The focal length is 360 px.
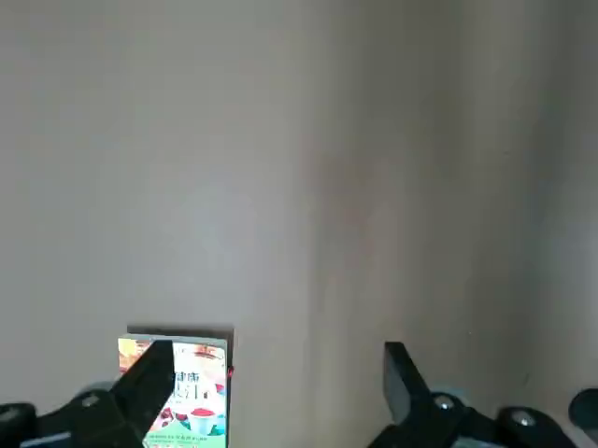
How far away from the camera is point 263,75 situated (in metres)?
0.533

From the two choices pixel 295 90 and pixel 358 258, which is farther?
pixel 358 258

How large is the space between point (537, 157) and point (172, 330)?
0.651 meters

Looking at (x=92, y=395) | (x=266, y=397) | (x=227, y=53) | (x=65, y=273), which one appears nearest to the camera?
(x=92, y=395)

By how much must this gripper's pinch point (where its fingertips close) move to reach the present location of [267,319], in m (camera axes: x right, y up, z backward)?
(-0.046, -0.099, -0.443)

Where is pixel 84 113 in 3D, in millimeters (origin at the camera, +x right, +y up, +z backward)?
(-320, 172, -531)

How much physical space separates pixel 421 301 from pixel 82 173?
574 mm

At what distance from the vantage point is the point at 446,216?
579mm

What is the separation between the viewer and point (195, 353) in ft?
1.909

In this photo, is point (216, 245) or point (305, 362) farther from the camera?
point (305, 362)

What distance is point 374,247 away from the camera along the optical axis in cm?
58.4

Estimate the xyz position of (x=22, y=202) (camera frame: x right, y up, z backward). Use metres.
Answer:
(-0.425, 0.042, -0.549)

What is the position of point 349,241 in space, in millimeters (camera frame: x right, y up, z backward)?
(79, -19, -581)

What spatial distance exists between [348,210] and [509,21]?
36.7 cm

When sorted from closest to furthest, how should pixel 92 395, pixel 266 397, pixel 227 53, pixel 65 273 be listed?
pixel 92 395 < pixel 227 53 < pixel 65 273 < pixel 266 397

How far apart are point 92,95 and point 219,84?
0.186 metres

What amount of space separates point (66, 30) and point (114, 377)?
0.544m

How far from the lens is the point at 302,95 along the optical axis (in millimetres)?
540

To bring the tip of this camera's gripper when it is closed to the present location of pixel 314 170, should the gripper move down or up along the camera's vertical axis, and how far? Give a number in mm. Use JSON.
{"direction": "up", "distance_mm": 141}

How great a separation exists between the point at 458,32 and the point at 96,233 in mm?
629

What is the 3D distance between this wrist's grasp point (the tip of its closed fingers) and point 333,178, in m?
0.431

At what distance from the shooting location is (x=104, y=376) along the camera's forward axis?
1.988 ft

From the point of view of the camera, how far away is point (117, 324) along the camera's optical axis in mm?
591

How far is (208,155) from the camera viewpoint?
0.549 meters

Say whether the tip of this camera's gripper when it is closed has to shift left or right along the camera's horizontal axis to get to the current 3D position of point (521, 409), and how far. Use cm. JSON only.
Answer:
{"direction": "right", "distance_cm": 6.5}

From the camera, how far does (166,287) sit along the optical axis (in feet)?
1.912

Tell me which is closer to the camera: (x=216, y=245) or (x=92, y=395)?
(x=92, y=395)
